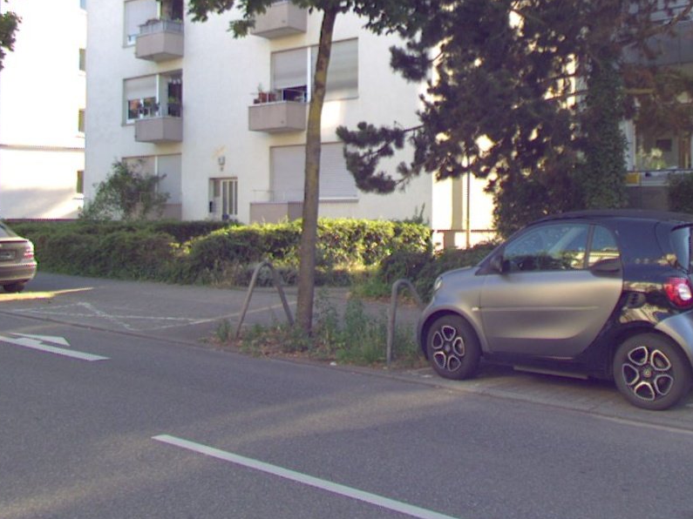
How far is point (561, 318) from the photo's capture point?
735 cm

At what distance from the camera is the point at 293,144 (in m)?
25.5

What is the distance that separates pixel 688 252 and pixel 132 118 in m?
29.4

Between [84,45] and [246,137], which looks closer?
[246,137]

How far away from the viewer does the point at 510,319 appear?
25.2 feet

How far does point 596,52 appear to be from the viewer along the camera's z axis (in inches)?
532

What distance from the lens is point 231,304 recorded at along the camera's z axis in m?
14.5

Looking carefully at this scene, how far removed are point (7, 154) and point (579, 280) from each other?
3391 cm

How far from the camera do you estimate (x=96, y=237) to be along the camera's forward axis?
76.2 ft

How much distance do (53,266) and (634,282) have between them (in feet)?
53.8

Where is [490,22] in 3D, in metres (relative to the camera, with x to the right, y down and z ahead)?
(1.92, -3.08, 11.37)

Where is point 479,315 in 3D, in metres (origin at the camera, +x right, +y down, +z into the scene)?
(1.20, 0.48, 7.88)

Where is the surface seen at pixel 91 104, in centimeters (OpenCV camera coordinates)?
(-966, -575, 3268)

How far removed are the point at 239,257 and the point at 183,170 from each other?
12235 mm

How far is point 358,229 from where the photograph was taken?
20.2m

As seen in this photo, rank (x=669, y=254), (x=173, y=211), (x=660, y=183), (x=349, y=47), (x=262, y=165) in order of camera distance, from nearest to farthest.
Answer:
(x=669, y=254)
(x=660, y=183)
(x=349, y=47)
(x=262, y=165)
(x=173, y=211)

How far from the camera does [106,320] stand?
1268 centimetres

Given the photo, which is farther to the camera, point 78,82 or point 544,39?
point 78,82

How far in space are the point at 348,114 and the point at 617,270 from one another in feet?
57.7

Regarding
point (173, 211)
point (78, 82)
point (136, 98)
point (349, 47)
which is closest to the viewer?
point (349, 47)

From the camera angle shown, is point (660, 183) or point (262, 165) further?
point (262, 165)

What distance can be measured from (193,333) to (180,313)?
2048 mm

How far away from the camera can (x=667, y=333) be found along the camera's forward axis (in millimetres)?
7099
